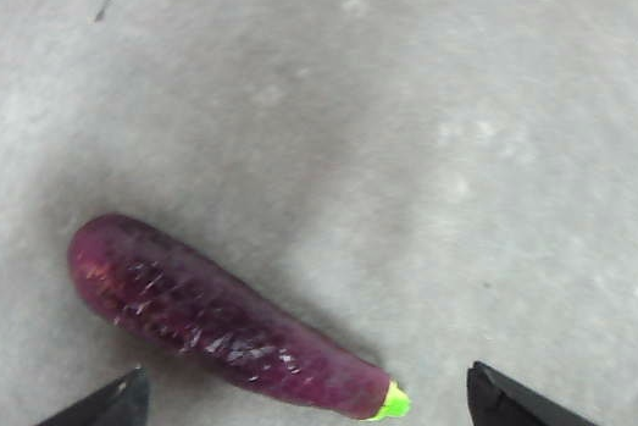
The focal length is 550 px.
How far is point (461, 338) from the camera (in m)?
0.31
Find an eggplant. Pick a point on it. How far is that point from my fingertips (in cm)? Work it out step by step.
Where the fingertips would meet: at (310, 382), depth ≈ 13.3 cm
Eggplant: at (145, 281), depth ≈ 20.5 cm
Forward = object depth - fingertip depth = 20.5 - 13.3 = 7.2 cm
Right of the fingertips ≈ -6.1 cm
Down from the fingertips ≈ -2.3 cm
Straight-line distance = √(forward² + right² + down²) = √(7.2² + (-6.1)² + (-2.3)²) = 9.7 cm
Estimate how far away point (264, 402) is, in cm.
25.8
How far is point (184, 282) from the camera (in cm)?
21.1
